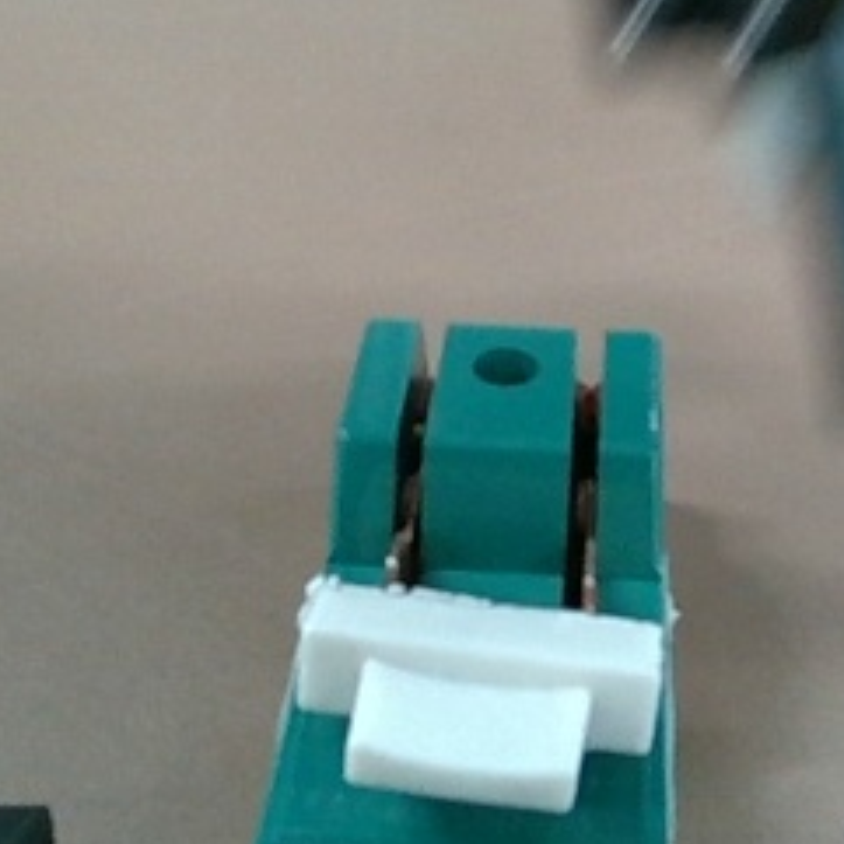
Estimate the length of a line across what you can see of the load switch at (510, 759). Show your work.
Physical size ≈ 4.3 cm
Edges: (274, 759), (674, 759)
Apparent size = 674 - 274 = 400 px
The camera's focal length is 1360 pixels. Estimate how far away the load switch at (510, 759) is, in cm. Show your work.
Depth = focal length · physical size / apparent size = 1360 · 4.3 / 400 = 14.6 cm
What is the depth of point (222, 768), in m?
0.182
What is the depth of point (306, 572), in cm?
21.3
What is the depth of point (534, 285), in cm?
28.5
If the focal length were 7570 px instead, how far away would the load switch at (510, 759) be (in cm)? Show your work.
Depth = focal length · physical size / apparent size = 7570 · 4.3 / 400 = 81.4 cm
